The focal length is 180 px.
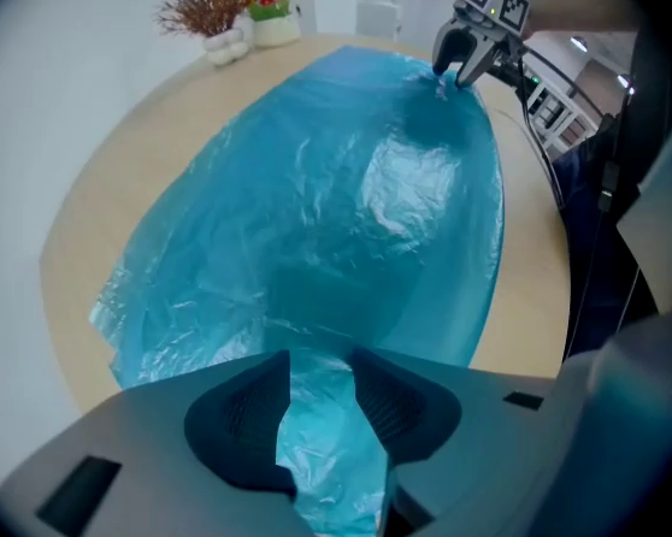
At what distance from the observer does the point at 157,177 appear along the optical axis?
0.145m

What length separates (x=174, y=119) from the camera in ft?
0.587

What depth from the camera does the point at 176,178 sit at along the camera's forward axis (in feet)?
0.438

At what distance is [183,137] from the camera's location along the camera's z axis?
0.163 metres

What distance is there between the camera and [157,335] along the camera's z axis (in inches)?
4.54

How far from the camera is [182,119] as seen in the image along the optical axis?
0.579 ft
